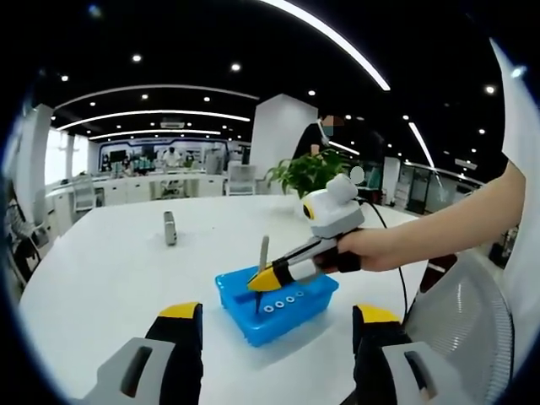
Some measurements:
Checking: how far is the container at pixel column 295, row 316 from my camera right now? Approximately 21.7 cm.
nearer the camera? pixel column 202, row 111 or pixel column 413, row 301 Pixel column 413, row 301 is closest.
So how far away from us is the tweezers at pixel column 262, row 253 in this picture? That's 23.8 cm.
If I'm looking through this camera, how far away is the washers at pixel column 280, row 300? Somewhere near 28.6 cm.
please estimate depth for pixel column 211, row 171 Its depth is about 296.3 cm.
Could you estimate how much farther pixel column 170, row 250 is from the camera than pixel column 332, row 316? Pixel column 170, row 250 sits 13.8 cm further back.
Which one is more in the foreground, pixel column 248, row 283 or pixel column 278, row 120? Pixel column 248, row 283, I think.
